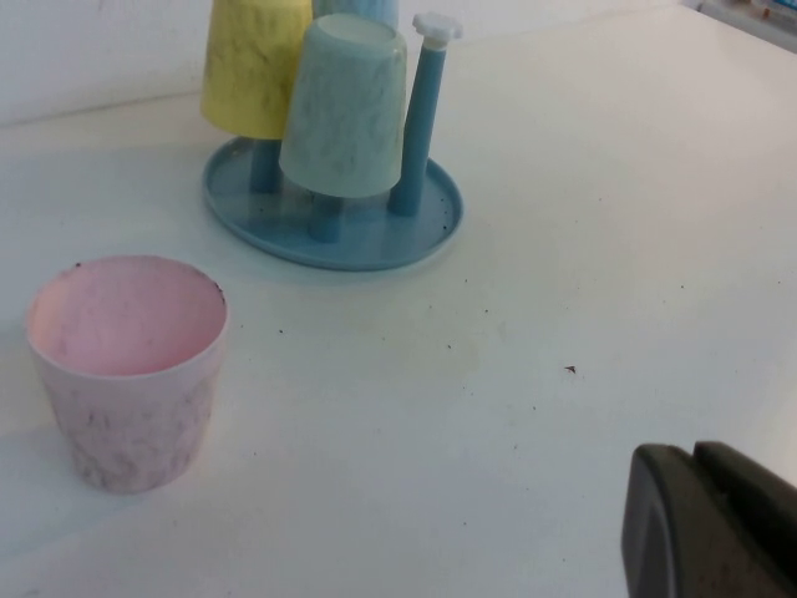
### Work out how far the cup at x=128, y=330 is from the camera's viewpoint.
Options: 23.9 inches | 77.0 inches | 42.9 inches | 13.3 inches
13.3 inches

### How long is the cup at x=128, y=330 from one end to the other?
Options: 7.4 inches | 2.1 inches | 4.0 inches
4.0 inches

